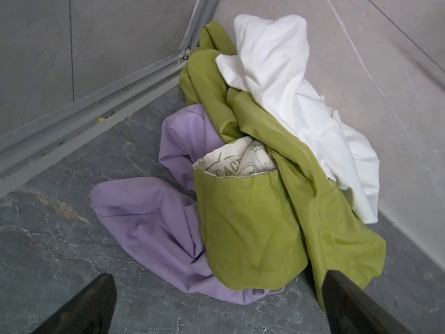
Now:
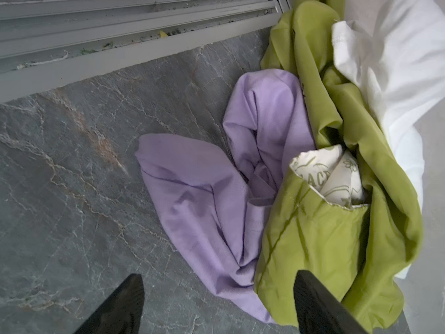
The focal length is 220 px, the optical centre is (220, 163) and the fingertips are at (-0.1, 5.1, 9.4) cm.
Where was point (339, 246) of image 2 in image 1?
[264, 208]
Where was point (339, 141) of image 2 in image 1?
[246, 134]
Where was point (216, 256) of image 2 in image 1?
[178, 260]
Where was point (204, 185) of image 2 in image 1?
[153, 209]
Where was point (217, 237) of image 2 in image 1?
[171, 243]
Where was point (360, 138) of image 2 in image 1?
[243, 124]
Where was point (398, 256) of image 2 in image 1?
[308, 195]
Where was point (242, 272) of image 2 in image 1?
[196, 261]
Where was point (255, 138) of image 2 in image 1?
[190, 160]
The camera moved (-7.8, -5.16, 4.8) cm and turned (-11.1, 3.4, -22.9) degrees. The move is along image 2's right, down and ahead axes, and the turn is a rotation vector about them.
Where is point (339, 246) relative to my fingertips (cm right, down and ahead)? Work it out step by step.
In image 1: (264, 208)
Lens distortion: small
With the camera's turn undone = (264, 208) rotated by (11.1, -3.4, 22.9) degrees = (238, 176)
Disparity in x = 238 - 339 = -101 px
Pixels from centre = 238 - 220 = 18 px
Depth = (focal length × move right - pixels from centre × move ahead) / disparity = (220 × (-7.8) - 18 × 4.8) / (-101) = (-1716 - 86.4) / (-101) = -1802.4 / (-101) = 17.8 cm
Right of the camera ≈ 9.6 cm
Down from the camera ≈ 6.3 cm
Offset = (right, down, depth) - fingertips = (9.6, 6.3, 17.8) - (-0.1, 5.1, 9.4) = (9.7, 1.2, 8.4) cm
Between the fingers? no
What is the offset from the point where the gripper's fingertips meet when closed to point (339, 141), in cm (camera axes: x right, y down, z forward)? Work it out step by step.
In image 1: (246, 134)
Lens distortion: small
With the camera's turn undone = (246, 134) rotated by (11.1, -3.4, 22.9) degrees = (252, 101)
Disparity in x = 252 - 339 = -87 px
Pixels from centre = 252 - 220 = 32 px
Depth = (focal length × move right - pixels from centre × move ahead) / disparity = (220 × (-7.8) - 32 × 4.8) / (-87) = (-1716 - 153.6) / (-87) = -1869.6 / (-87) = 21.5 cm
Right of the camera ≈ 11.6 cm
Down from the camera ≈ -1.9 cm
Offset = (right, down, depth) - fingertips = (11.6, -1.9, 21.5) - (-0.1, 5.1, 9.4) = (11.7, -7.0, 12.1) cm
Between the fingers? no
